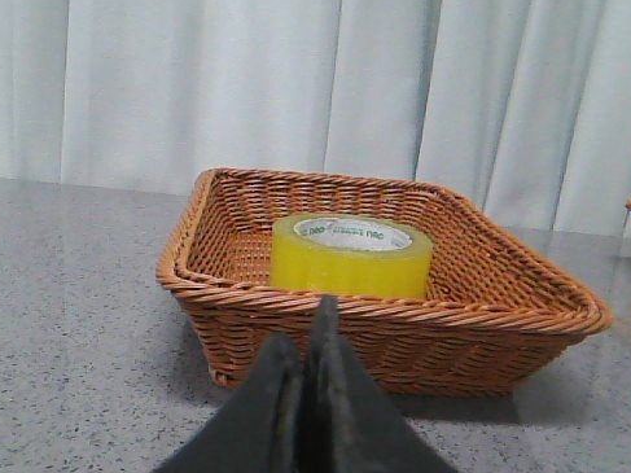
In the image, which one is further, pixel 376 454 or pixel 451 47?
pixel 451 47

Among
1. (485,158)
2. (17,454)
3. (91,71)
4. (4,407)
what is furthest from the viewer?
(485,158)

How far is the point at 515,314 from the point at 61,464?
8.59 inches

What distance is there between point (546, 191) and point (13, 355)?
674mm

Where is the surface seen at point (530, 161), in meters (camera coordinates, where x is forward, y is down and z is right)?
(0.809, -0.095, 0.272)

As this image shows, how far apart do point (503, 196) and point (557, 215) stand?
7.9cm

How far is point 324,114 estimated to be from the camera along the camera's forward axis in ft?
2.511

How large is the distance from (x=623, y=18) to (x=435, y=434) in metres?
0.642

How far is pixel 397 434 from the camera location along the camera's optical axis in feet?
0.273

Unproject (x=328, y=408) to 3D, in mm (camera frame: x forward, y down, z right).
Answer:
(93, 25, 2)

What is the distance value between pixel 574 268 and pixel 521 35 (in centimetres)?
29.2

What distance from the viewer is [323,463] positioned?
87 millimetres

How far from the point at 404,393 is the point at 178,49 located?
0.530m

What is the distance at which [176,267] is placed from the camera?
0.323m

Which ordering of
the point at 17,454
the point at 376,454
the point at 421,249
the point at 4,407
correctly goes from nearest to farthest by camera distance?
the point at 376,454 < the point at 17,454 < the point at 4,407 < the point at 421,249

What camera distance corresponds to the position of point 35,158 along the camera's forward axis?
0.762 metres

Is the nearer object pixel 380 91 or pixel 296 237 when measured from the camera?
pixel 296 237

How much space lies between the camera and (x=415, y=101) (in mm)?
774

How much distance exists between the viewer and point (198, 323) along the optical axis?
318mm

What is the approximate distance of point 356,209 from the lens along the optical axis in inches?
24.72

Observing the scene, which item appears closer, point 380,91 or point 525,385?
point 525,385

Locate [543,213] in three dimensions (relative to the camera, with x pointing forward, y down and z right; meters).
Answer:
(0.833, -0.030, 0.297)

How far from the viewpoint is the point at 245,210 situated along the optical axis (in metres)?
0.613
